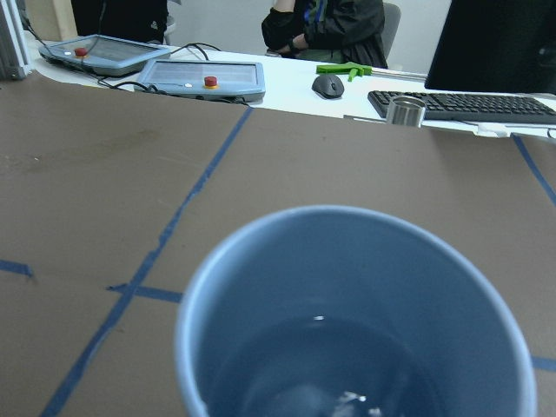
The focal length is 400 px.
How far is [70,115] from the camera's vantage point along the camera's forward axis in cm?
56.4

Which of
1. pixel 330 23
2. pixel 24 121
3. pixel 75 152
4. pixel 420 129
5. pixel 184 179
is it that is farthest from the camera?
pixel 330 23

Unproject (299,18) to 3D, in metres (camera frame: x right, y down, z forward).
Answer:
(0.085, -0.793, 1.690)

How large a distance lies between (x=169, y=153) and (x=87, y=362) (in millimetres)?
290

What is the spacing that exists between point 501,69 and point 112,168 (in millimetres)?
598

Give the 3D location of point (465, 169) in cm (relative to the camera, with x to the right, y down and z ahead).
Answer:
(23.7, -4.8, 51.2)

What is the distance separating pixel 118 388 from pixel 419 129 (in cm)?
52.7

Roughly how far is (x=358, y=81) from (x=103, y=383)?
1.029m

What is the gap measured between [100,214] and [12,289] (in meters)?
0.105

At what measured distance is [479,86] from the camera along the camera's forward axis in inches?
25.64

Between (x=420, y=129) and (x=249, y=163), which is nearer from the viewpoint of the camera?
(x=249, y=163)

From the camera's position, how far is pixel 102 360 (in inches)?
10.16

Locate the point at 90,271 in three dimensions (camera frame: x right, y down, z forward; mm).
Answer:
(-151, 52, 323)

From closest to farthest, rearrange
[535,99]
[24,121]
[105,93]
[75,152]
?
[75,152] < [24,121] < [105,93] < [535,99]

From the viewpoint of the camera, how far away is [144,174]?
1.476 feet

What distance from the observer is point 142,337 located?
0.903ft

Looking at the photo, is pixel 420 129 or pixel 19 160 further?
pixel 420 129

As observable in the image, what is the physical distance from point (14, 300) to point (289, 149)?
13.47 inches

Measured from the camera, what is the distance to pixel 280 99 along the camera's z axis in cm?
94.9

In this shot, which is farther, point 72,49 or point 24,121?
point 72,49

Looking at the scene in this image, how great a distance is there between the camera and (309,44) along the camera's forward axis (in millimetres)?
1646

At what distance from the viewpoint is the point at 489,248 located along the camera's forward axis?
15.08 inches

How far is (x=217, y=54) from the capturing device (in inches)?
47.78
